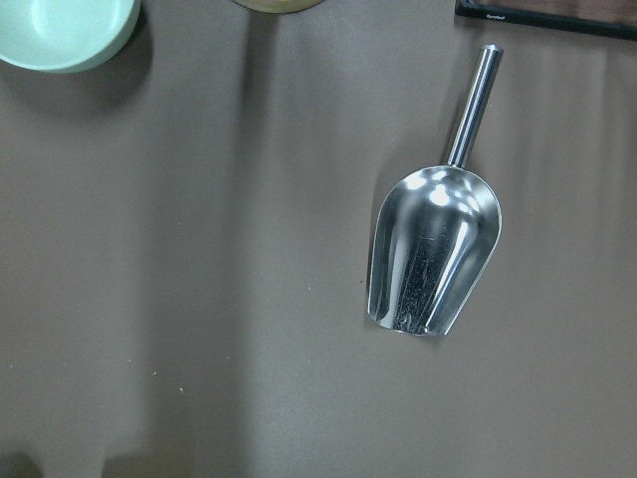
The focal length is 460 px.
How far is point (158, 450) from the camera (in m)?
0.404
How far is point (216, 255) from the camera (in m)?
0.400
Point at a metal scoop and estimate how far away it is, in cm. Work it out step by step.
Pixel: (439, 216)
Edges: (414, 172), (500, 218)
Size in pixels = sqrt((500 - 414)^2 + (218 - 172)^2) = 98 px
Real size ≈ 7.7 cm
Depth = focal length * real size / size in pixels = 460 * 7.7 / 98 = 36.1 cm
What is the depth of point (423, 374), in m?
0.410
